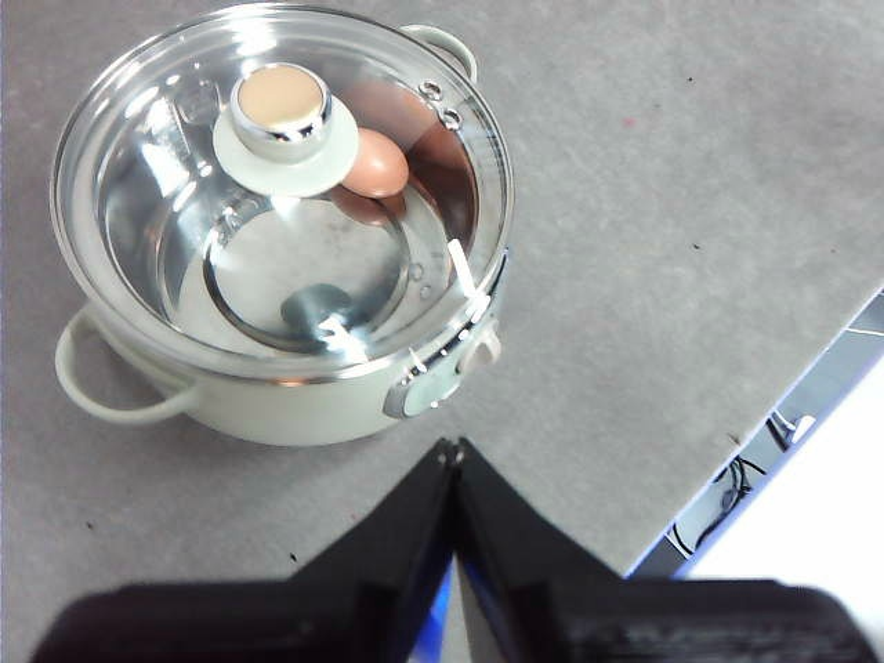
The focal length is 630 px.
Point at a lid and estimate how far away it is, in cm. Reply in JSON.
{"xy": [281, 183], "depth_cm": 29.9}
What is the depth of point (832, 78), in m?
0.619
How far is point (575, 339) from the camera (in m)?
0.477
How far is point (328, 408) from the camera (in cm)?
32.8
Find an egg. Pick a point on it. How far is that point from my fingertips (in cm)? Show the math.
Where the fingertips would meet: pixel (451, 459), depth ≈ 13.3 cm
Egg: pixel (379, 173), depth ≈ 42.7 cm
Ahead = object depth − fingertip depth = 42.7 − 13.3 = 29.4 cm
Right of the fingertips ≈ -5.0 cm
Down from the fingertips ≈ -13.5 cm
Total distance = √(ahead² + right² + down²) = √(29.4² + (-5.0)² + (-13.5)²) = 32.7 cm
